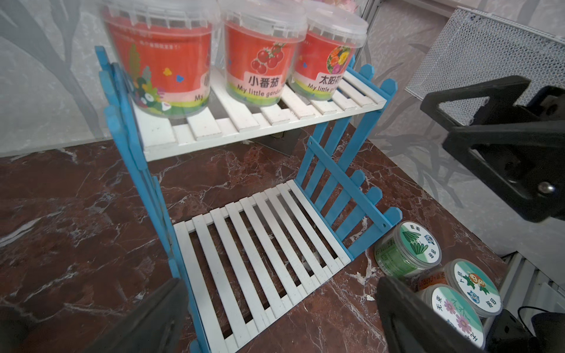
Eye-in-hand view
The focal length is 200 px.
**Find the distance between the spot at pixel <275, 195> and the camera. Tell me briefly.**
It's 45.4 cm away.

**Is the camera more than 10 cm away from the spot at pixel <347, 48>?**
yes

**what depth is the spot at pixel <263, 252> at
Tell me briefly.**
37.5 cm or so.

